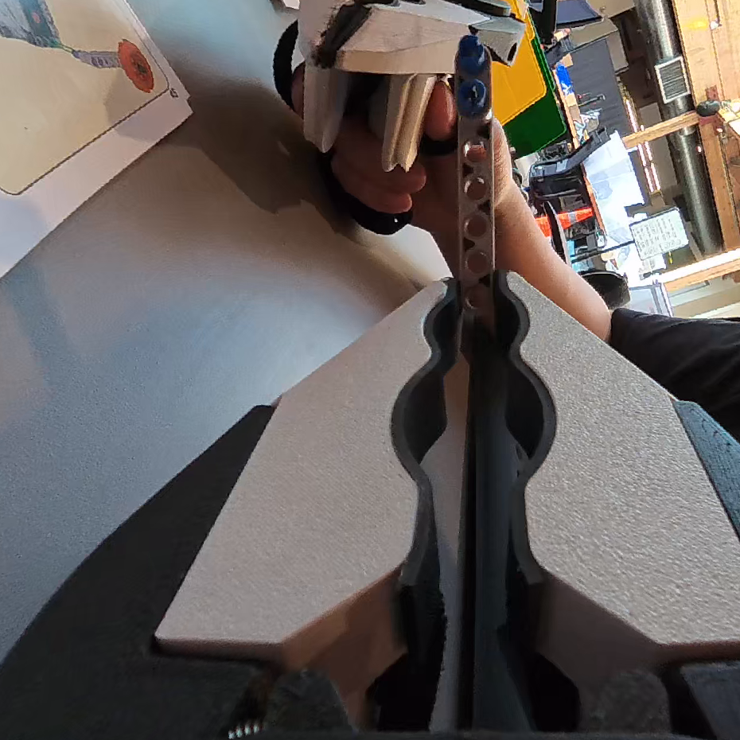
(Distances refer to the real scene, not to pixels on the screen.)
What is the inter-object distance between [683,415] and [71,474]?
123 mm

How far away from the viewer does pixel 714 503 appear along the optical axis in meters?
0.073

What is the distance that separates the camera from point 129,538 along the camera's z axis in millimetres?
83

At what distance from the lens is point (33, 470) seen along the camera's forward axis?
0.142m

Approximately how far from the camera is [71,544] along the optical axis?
14.4cm

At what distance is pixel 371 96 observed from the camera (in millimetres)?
260

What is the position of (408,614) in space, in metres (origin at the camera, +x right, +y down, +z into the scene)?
(0.005, 0.027, 0.074)

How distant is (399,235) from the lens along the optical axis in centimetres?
38.9

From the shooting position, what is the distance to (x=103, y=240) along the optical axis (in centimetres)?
17.4

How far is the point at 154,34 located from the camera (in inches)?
8.65

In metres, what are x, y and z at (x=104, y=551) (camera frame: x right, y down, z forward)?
(-0.029, 0.021, 0.082)

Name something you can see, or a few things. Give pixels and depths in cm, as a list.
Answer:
- grey perforated beam (474,192): 13.2 cm
